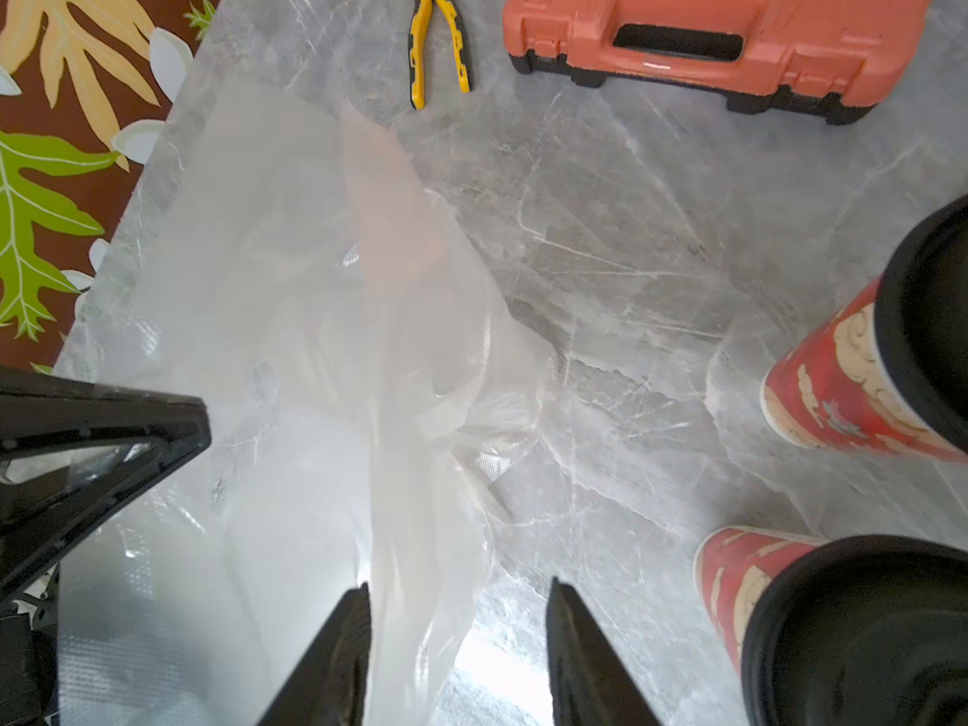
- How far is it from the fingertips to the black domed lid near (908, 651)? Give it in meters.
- I'd put it at 0.125 m.
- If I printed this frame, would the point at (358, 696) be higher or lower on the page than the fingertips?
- In the frame, the point at (358, 696) appears lower than the fingertips.
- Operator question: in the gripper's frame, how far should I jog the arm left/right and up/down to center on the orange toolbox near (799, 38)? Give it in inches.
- It's 8.5 in to the right and 5.2 in up.
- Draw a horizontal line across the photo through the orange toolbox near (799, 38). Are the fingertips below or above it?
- In the photo, the fingertips are below the orange toolbox near (799, 38).
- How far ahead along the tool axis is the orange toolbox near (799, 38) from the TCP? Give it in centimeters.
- 27.0 cm or so.
